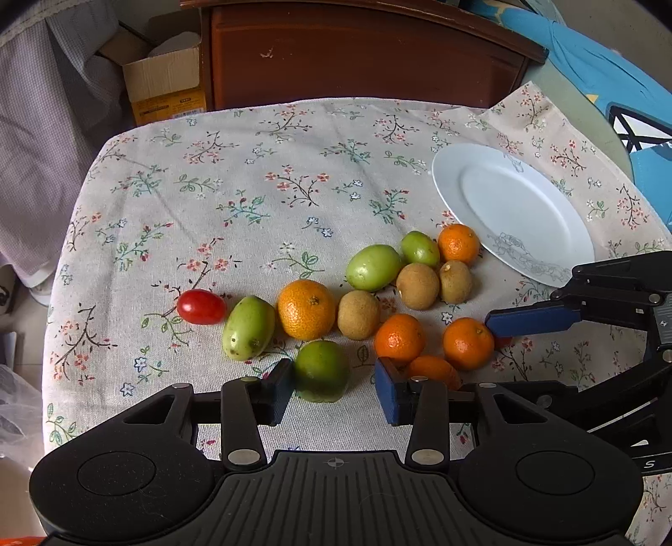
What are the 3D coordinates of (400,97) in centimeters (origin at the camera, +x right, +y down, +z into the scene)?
(8.6, -26.3, 36.4)

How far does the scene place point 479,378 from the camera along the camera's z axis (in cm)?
17.9

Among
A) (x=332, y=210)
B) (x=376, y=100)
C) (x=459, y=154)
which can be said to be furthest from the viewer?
(x=376, y=100)

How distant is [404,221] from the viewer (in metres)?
0.249

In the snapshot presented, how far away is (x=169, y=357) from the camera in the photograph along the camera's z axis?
0.525ft

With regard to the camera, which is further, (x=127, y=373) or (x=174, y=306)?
(x=174, y=306)

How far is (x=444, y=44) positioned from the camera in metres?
0.294

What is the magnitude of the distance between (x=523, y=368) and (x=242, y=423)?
19.1cm

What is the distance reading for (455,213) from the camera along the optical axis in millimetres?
242

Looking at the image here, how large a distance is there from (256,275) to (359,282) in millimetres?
67

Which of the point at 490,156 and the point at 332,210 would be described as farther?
the point at 490,156

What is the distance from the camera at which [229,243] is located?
0.211m

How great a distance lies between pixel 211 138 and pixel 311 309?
23.2cm

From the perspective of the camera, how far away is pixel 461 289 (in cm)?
19.4

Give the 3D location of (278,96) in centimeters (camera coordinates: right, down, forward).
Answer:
(-7.1, -23.5, 32.4)

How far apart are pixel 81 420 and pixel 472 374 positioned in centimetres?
24.0

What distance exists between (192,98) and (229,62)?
0.180 metres

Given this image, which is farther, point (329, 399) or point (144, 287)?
point (144, 287)

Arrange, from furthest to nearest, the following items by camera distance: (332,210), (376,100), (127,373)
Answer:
1. (376,100)
2. (332,210)
3. (127,373)

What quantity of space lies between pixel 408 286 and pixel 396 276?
0.012 m

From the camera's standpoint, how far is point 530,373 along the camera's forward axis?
18.5cm

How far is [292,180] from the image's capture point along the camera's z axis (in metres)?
0.256

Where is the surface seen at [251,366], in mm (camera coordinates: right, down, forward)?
(-47, 42, 165)
